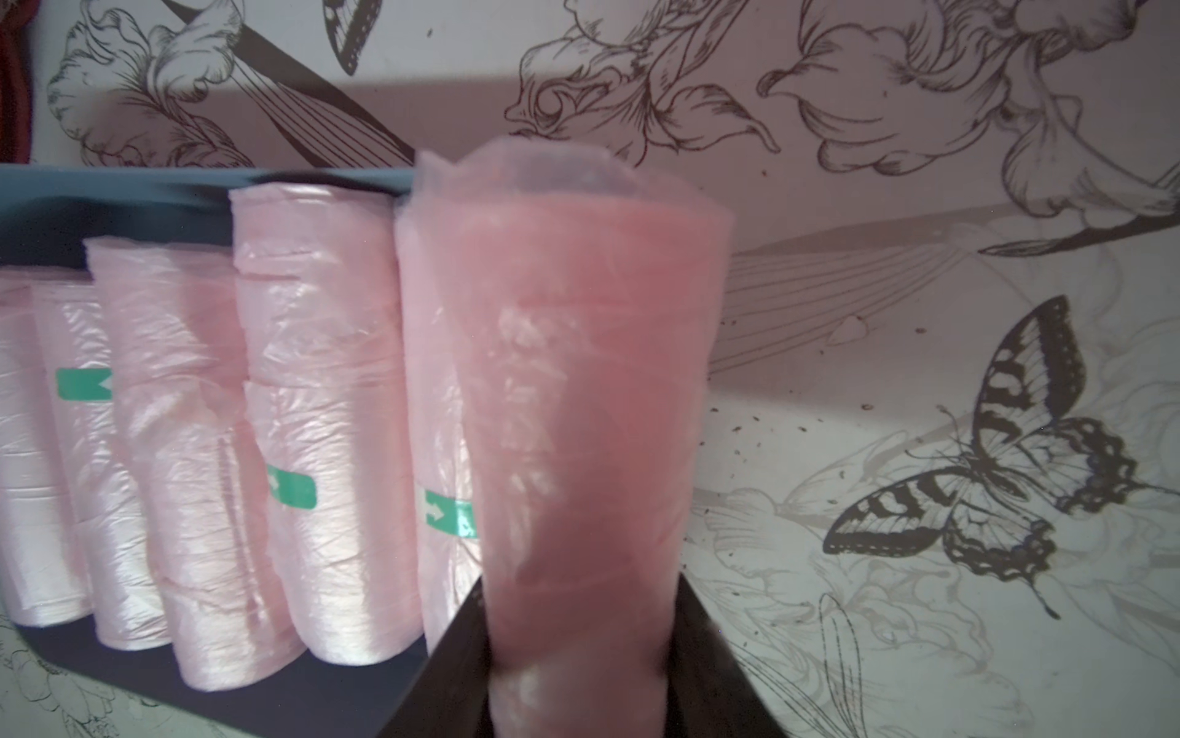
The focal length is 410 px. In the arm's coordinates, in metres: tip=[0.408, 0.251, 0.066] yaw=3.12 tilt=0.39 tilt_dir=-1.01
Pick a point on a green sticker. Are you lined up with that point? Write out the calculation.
Green sticker: pixel (292, 488)
Spot straight below the gripper: (583, 599)
Offset right in the picture: about -0.088 m
Offset up in the picture: about 0.013 m
Picture right, in the arm's axes = (cos(yaw), sin(yaw)) = (cos(3.12), sin(3.12)) = (-1.000, 0.022)
Picture up, in the arm's axes = (-sin(yaw), cos(yaw)) = (-0.022, -1.000)
Move = offset right * picture right + offset up * picture up = -0.088 * (-1.000, 0.022) + 0.013 * (-0.022, -1.000) = (0.088, -0.015) m
Target = tip + move = (0.408, 0.251) + (0.088, -0.015) = (0.496, 0.236) m
Length of the move = sqrt(0.088^2 + (-0.015)^2) = 0.089 m
Lined up (within 0.02 m)? 0.089 >= 0.02, so no
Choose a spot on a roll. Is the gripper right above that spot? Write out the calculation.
Roll: pixel (166, 288)
Spot straight below the gripper: (583, 599)
Offset right in the picture: about -0.119 m
Offset up in the picture: about 0.066 m
Picture right, in the arm's axes = (cos(yaw), sin(yaw)) = (cos(3.12), sin(3.12)) = (-1.000, 0.022)
Picture up, in the arm's axes = (-sin(yaw), cos(yaw)) = (-0.022, -1.000)
Move = offset right * picture right + offset up * picture up = -0.119 * (-1.000, 0.022) + 0.066 * (-0.022, -1.000) = (0.118, -0.069) m
Target = tip + move = (0.408, 0.251) + (0.118, -0.069) = (0.526, 0.182) m
Length of the move = sqrt(0.118^2 + (-0.069)^2) = 0.137 m
Lined up (within 0.02 m)? 0.137 >= 0.02, so no
